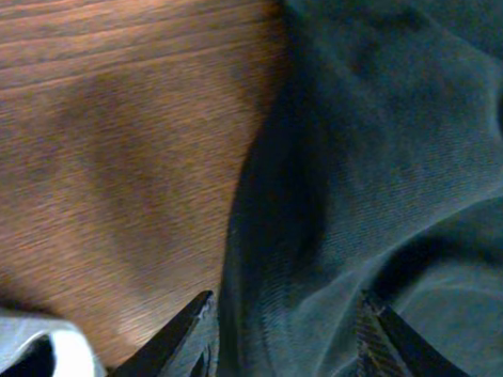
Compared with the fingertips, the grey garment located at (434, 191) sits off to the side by 6.3cm right.
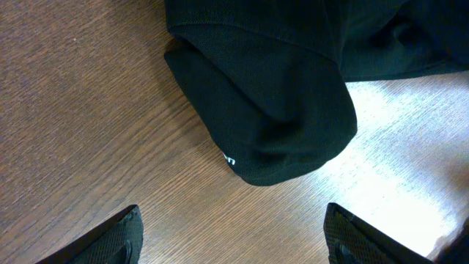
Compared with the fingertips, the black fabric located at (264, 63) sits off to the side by 1.9cm right.
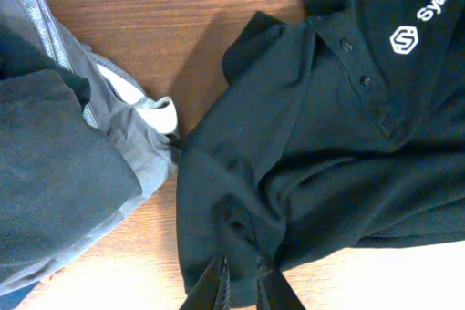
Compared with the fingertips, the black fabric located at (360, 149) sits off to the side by 10.9cm right.
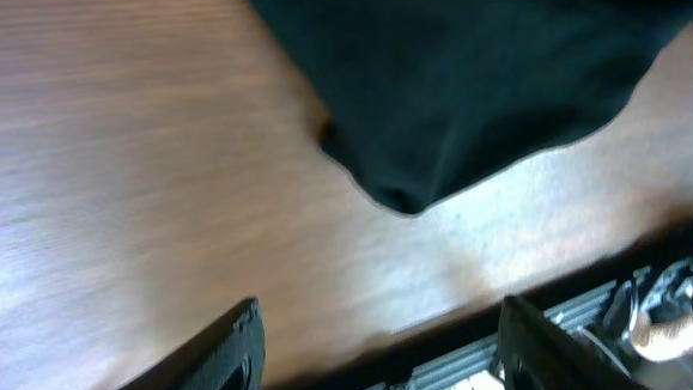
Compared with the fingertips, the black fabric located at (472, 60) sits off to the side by 3.8cm right.
